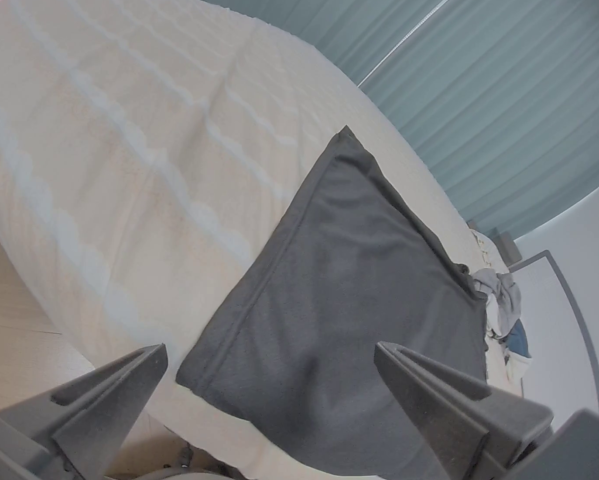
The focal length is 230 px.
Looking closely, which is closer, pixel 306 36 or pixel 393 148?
pixel 393 148

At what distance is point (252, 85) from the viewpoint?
27.4cm

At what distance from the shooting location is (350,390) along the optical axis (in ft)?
0.462

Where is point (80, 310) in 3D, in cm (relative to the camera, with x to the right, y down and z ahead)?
(-11.0, 3.7, 8.0)

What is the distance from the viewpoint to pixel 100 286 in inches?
3.34

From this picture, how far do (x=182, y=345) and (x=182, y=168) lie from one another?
0.114 meters

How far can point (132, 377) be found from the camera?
5.8 cm

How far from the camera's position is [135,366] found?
0.062 meters

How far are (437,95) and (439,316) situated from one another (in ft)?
5.099

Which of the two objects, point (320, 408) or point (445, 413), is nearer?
point (445, 413)

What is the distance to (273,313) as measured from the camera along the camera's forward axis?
13.1 centimetres

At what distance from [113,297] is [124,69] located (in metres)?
0.208

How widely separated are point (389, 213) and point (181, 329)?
0.322m

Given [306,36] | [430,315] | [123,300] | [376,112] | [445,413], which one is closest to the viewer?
[445,413]

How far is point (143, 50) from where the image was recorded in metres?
0.168

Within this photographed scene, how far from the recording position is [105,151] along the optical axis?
0.107 meters

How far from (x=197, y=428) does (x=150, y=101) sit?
0.240 meters

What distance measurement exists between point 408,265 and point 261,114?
0.890ft

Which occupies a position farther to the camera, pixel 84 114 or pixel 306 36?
pixel 306 36

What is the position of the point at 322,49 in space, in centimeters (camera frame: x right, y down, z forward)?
(19.8, -130.6, 127.9)

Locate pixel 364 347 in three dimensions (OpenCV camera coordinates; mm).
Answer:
(52, 82, 165)

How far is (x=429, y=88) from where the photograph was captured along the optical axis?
3.967 ft

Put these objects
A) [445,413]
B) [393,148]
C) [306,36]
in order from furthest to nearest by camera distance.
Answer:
[306,36]
[393,148]
[445,413]
